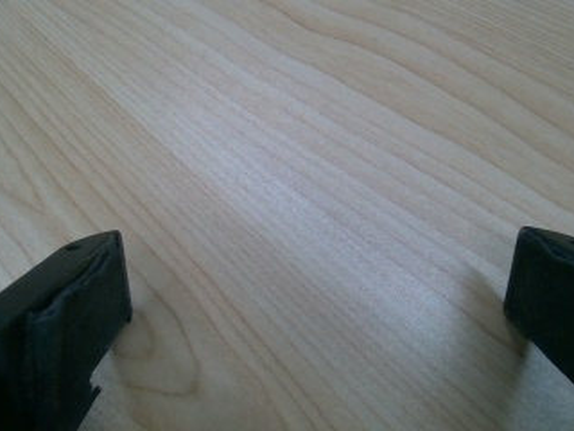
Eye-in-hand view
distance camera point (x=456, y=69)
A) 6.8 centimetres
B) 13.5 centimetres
B)
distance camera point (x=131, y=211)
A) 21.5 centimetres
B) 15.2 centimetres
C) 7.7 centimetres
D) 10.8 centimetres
D)
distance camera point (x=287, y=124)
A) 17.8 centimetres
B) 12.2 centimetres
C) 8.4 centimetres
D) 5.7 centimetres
B)
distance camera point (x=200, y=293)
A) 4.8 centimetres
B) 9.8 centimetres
B)
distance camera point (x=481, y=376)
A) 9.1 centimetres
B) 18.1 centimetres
A)
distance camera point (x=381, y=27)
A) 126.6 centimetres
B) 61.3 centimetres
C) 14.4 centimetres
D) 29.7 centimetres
C)
